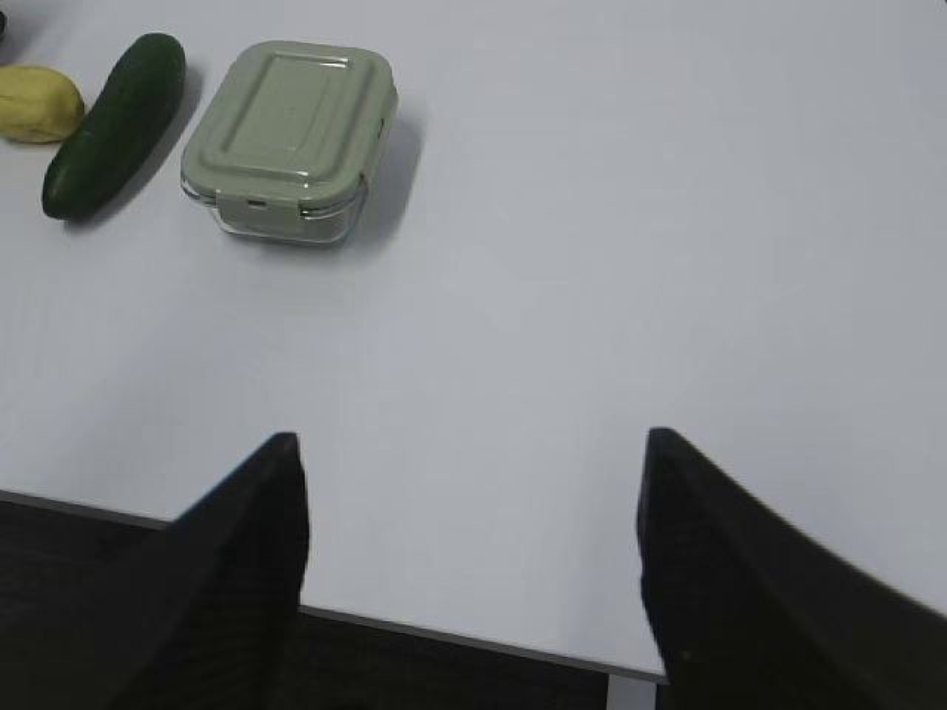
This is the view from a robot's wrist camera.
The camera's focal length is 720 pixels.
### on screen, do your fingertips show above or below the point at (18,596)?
Above.

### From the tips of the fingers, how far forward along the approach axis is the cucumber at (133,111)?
385 mm.

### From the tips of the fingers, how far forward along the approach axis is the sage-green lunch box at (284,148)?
319 mm.

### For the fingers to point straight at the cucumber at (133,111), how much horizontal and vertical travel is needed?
205 mm left / 6 mm up.

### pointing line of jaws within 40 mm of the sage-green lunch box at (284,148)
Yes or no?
No.

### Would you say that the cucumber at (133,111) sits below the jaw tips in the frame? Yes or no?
No.

